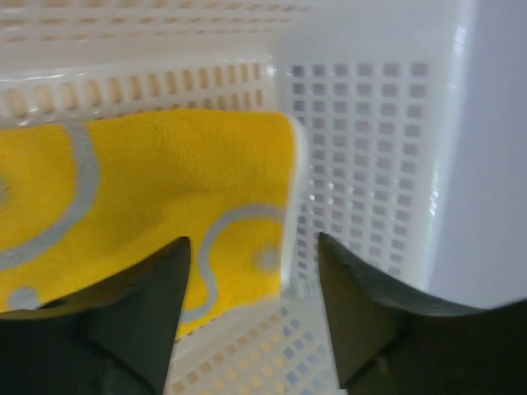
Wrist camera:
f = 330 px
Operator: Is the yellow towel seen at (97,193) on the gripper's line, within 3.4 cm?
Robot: no
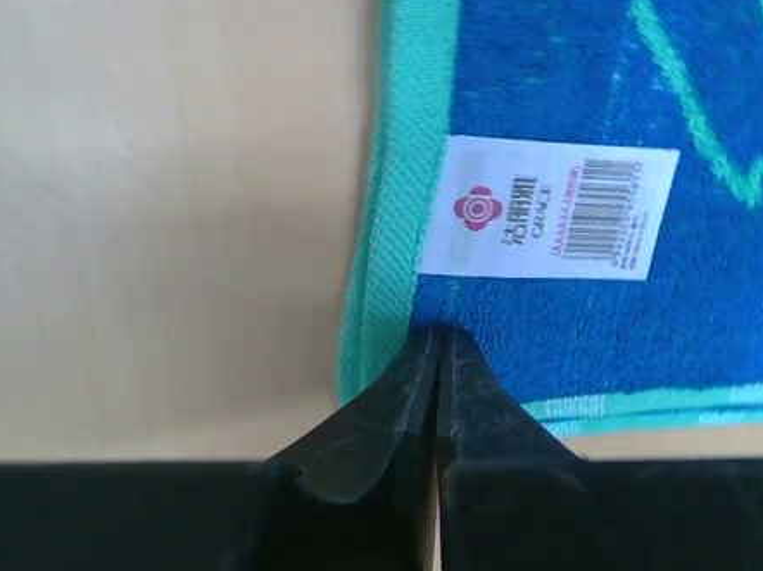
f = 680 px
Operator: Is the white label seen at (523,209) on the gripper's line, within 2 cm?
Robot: no
